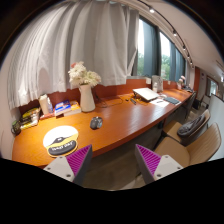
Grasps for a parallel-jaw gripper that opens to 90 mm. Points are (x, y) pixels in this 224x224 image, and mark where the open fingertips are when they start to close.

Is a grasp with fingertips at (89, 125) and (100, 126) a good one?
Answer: Yes

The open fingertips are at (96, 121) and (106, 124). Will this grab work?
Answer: No

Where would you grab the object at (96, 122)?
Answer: [[88, 124], [101, 127]]

